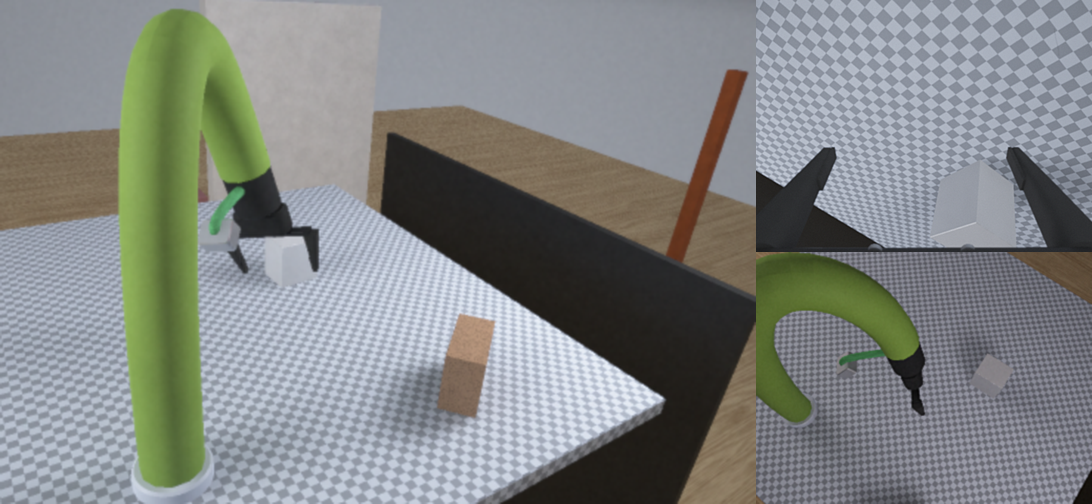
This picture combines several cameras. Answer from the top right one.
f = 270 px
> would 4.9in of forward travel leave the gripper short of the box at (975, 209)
no
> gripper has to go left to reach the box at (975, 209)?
no
